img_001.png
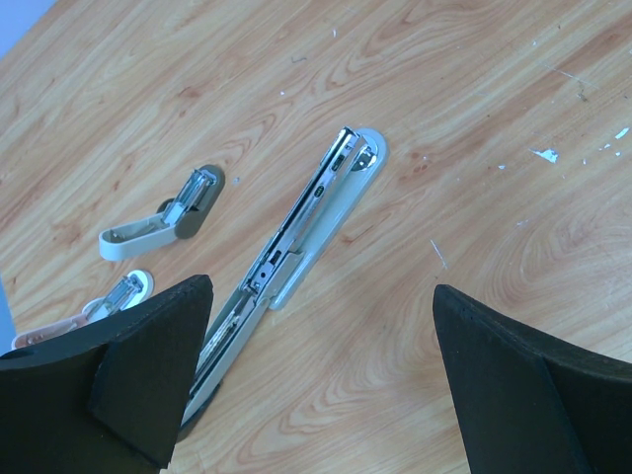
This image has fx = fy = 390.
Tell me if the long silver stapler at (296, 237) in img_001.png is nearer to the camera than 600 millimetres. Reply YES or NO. YES
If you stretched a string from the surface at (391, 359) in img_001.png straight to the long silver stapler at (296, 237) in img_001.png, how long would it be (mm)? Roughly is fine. 106 millimetres
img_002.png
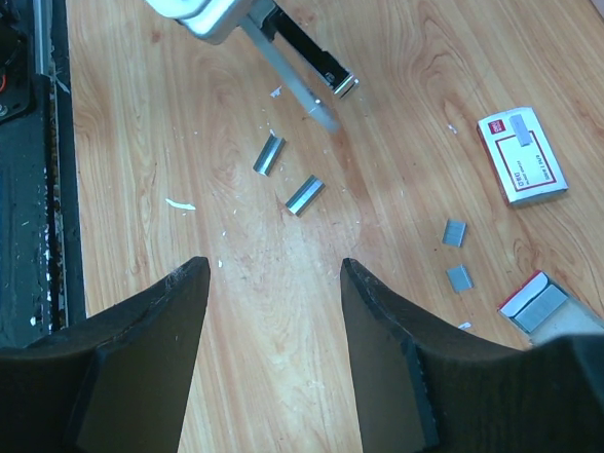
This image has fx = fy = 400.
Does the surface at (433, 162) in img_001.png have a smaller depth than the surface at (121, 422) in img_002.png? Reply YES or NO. NO
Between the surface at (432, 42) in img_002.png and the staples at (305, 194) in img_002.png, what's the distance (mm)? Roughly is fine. 174 millimetres
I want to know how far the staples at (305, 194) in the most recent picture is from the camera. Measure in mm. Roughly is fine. 330 millimetres
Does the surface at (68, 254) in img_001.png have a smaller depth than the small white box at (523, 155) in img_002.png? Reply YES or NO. NO
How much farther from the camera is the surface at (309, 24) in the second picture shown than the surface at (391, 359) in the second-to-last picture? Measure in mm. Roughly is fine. 121 millimetres
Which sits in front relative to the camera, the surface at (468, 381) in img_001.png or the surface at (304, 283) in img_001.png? The surface at (468, 381) in img_001.png
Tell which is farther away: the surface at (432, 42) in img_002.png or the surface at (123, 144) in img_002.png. The surface at (123, 144) in img_002.png
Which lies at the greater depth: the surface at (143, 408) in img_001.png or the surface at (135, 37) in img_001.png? The surface at (135, 37) in img_001.png
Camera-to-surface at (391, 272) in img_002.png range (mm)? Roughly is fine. 300 millimetres
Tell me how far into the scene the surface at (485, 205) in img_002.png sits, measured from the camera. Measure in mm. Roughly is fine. 296 millimetres
